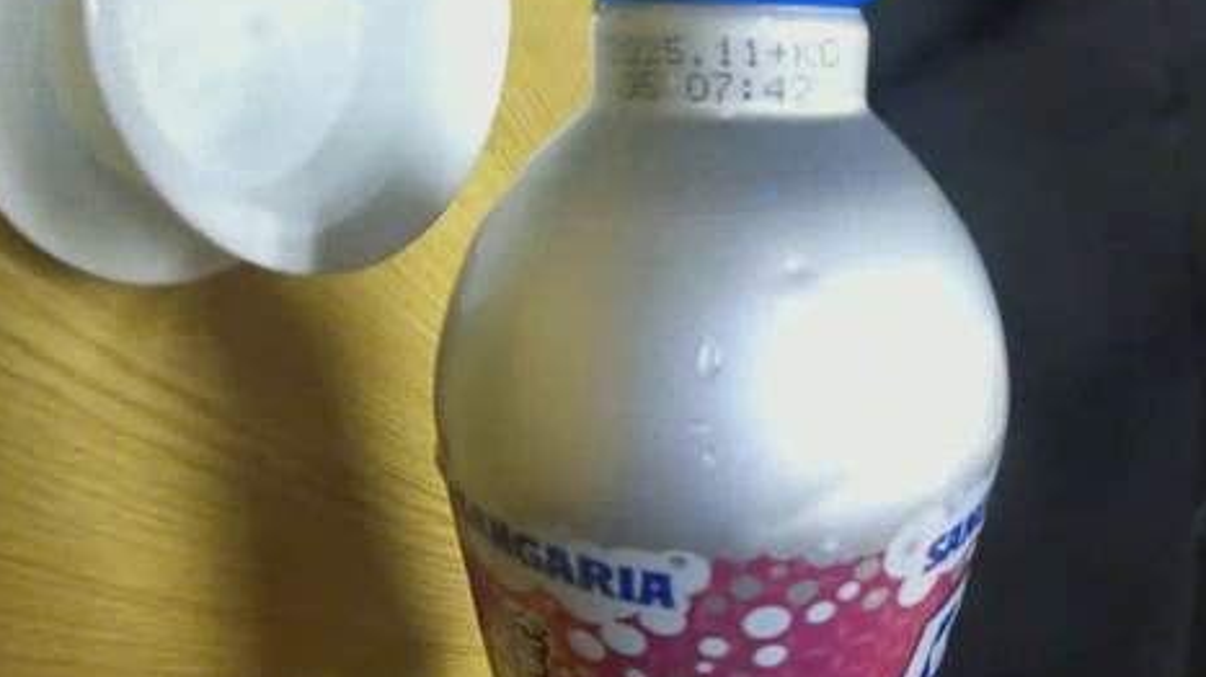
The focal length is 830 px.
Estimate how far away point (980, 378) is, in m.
0.081
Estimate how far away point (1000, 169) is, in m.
0.616
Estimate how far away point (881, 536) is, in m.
0.076
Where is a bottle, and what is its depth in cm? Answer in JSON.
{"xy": [721, 334], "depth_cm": 7.0}
